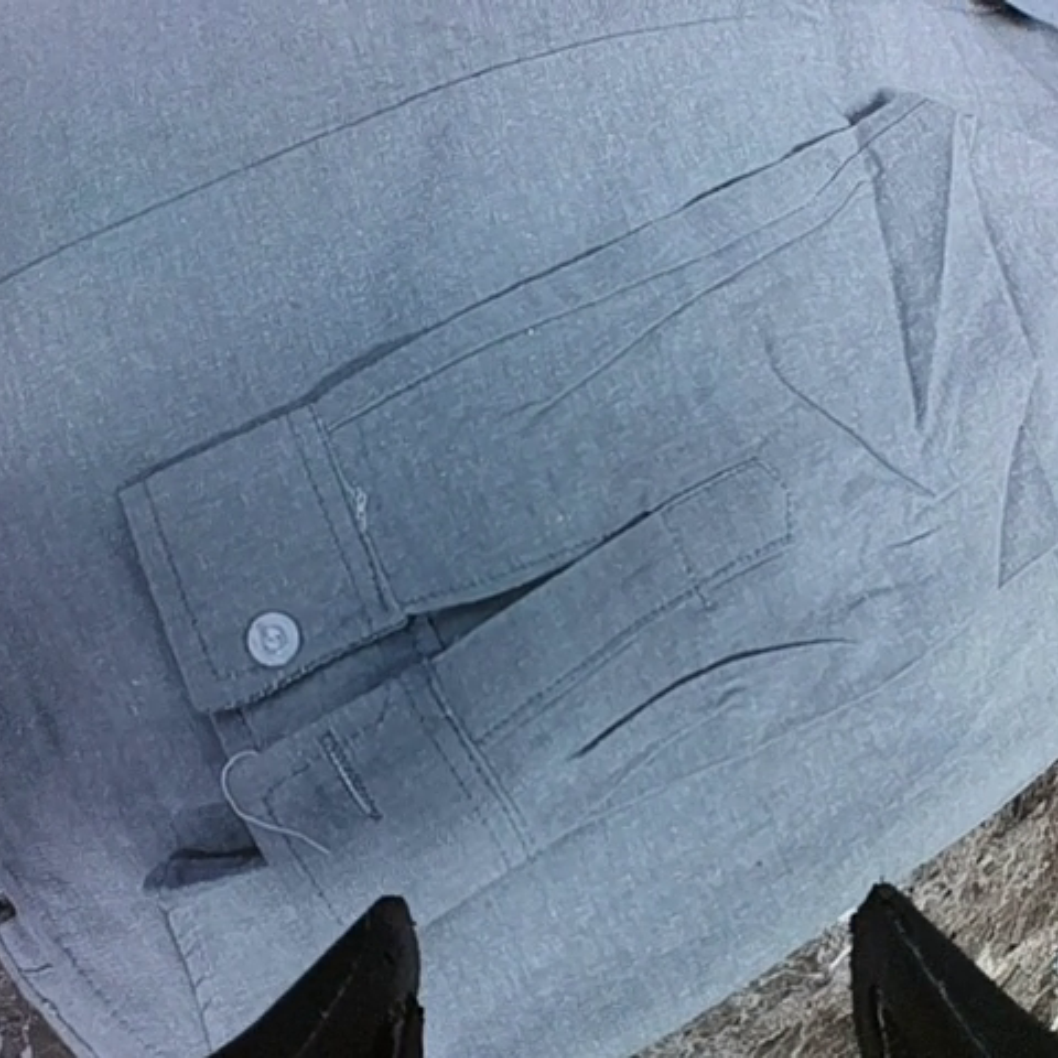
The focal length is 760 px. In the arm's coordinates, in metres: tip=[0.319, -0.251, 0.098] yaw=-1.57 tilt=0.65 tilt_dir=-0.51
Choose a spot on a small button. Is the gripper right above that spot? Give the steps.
Small button: at (274, 638)
Going straight down, the gripper lands at: (523, 817)
Gap right in the picture ≈ -0.055 m
Gap up in the picture ≈ 0.041 m
Picture right, in the arm's axes = (cos(yaw), sin(yaw)) = (cos(-1.57), sin(-1.57)) = (0.001, -1.000)
Picture up, in the arm's axes = (-sin(yaw), cos(yaw)) = (1.000, 0.001)
Move = gap right × picture right + gap up × picture up = -0.055 × (0.001, -1.000) + 0.041 × (1.000, 0.001) = (0.041, 0.055) m
New position = tip + move = (0.319, -0.251) + (0.041, 0.055) = (0.360, -0.196) m
Distance to move = √(0.041² + 0.055²) = 0.069 m
Lined up (within 0.02 m)? 0.069 ≥ 0.02, so no
